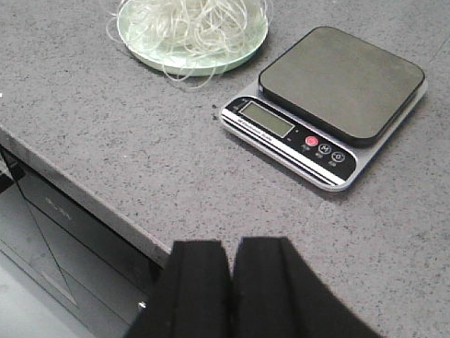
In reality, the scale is 142 mm wide.
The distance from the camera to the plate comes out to 518 mm.
